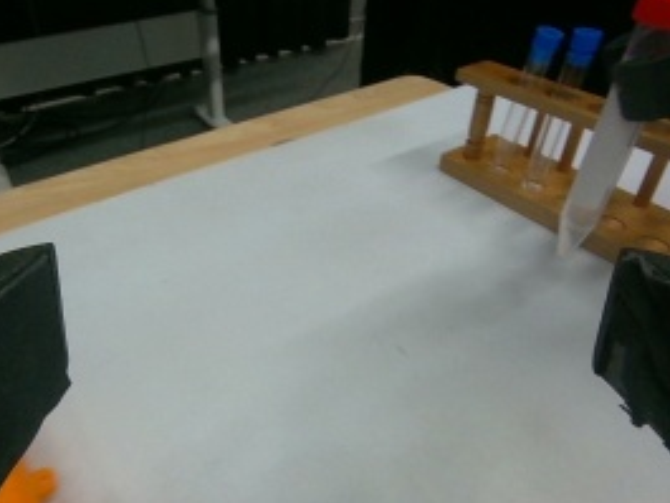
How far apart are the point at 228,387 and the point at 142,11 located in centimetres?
190.3

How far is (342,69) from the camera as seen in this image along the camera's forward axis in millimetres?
2455

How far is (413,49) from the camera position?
4.664 ft

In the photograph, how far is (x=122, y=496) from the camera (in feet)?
0.741

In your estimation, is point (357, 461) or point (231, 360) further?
point (231, 360)

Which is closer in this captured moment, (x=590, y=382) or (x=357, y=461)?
(x=357, y=461)

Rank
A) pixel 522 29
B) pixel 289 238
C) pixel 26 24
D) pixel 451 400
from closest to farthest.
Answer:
pixel 451 400 → pixel 289 238 → pixel 522 29 → pixel 26 24

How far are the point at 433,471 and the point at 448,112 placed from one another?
0.396 m

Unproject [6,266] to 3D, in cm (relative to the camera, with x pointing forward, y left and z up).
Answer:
(7.4, 4.7, -0.2)

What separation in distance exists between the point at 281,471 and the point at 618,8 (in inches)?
40.34

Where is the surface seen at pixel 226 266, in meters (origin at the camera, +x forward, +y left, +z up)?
(0.351, 0.071, -0.010)

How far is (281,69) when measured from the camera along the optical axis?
2.431m

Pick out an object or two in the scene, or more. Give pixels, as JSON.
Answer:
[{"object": "wooden rack", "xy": [628, 190]}]

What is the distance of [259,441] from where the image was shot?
0.828 feet

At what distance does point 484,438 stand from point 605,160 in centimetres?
13.3

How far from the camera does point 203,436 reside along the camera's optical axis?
252mm

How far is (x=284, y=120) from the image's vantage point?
1.899 ft

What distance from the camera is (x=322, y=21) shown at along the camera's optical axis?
255.5cm
